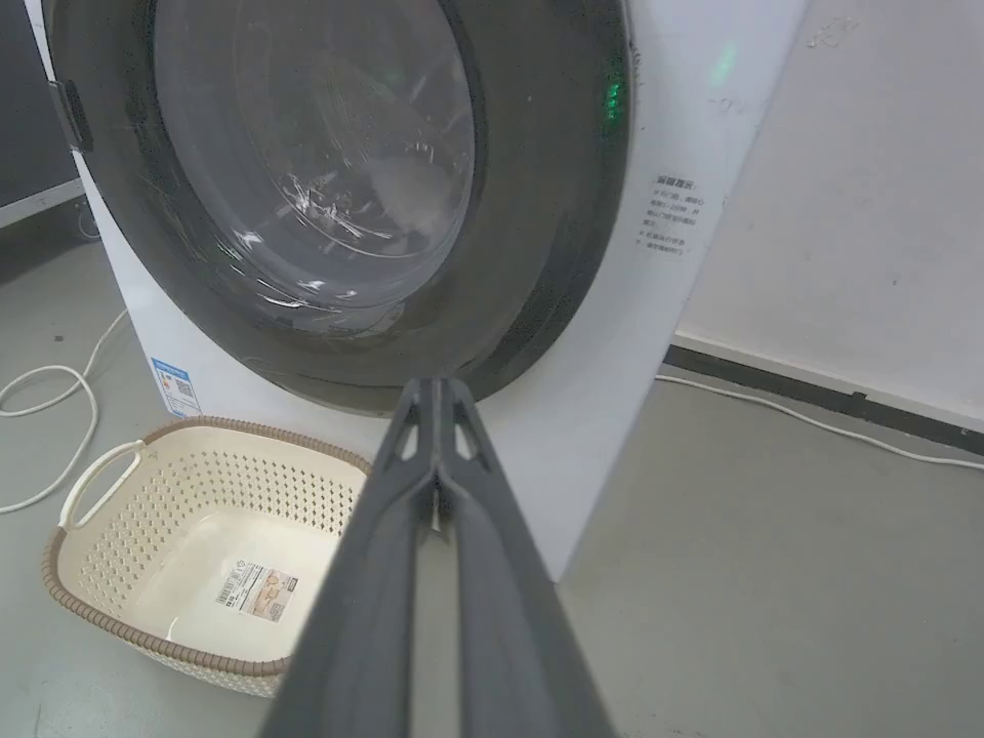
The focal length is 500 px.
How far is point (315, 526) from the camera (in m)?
0.634
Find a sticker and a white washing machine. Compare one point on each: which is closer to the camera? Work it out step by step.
Sticker: at (255, 592), depth ≈ 58.1 cm
White washing machine: at (410, 182), depth ≈ 41.2 cm
Comparison: 41.2 < 58.1
Answer: white washing machine
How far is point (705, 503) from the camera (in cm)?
70.7
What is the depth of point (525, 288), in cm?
32.4
